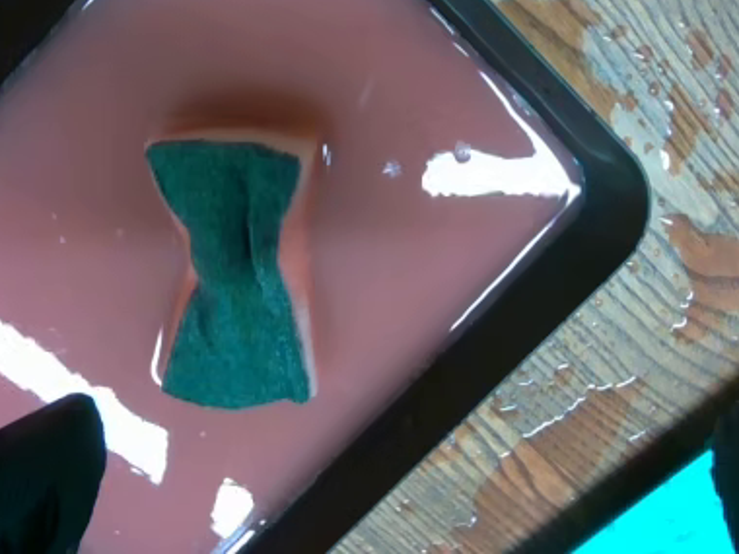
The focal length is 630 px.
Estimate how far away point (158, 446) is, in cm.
23.7
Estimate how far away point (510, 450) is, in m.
0.263
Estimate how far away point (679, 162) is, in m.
0.242
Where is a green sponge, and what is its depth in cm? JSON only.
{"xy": [238, 275], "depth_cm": 19.8}
